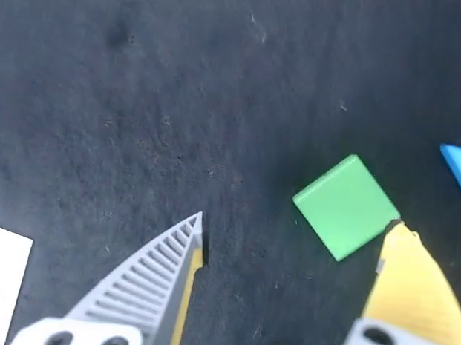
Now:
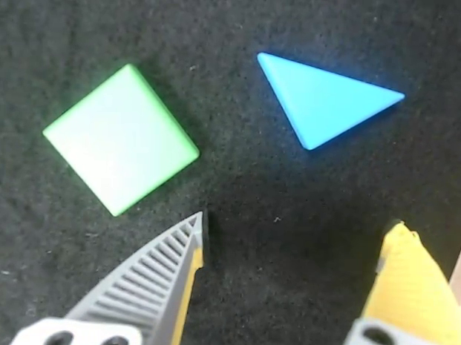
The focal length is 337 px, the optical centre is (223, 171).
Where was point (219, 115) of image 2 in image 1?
[410, 186]
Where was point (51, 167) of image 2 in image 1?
[283, 224]
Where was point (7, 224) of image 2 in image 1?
[246, 265]
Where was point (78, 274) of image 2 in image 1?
[294, 305]
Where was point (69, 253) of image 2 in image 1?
[289, 288]
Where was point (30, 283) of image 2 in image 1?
[257, 311]
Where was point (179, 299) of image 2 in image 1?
on the gripper
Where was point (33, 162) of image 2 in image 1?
[270, 220]
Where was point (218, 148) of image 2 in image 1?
[408, 210]
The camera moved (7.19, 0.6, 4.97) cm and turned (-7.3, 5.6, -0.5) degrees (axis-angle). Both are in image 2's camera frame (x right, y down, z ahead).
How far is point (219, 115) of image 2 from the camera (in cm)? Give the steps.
Same point in image 1: (410, 186)
Lens distortion: small
Corrected for the turn = (410, 186) rotated by (7.3, -5.6, 0.5) degrees = (369, 145)
Parallax in x = 369 - 219 = 150 px
Pixels from centre = 369 - 223 = 146 px
Depth = (focal length · move right - pixels from centre · move ahead) / parallax = (337 · 7.19 - 146 · 4.97) / 150 = (2423.03 - 725.62) / 150 = 1697.41 / 150 = 11.3 cm
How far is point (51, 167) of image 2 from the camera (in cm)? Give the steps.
Same point in image 1: (283, 224)
Lens distortion: small
Corrected for the turn = (283, 224) rotated by (7.3, -5.6, 0.5) degrees = (249, 181)
Parallax in x = 249 - 51 = 198 px
Pixels from centre = 249 - 223 = 26 px
Depth = (focal length · move right - pixels from centre · move ahead) / parallax = (337 · 7.19 - 26 · 4.97) / 198 = (2423.03 - 129.22) / 198 = 2293.81 / 198 = 11.6 cm
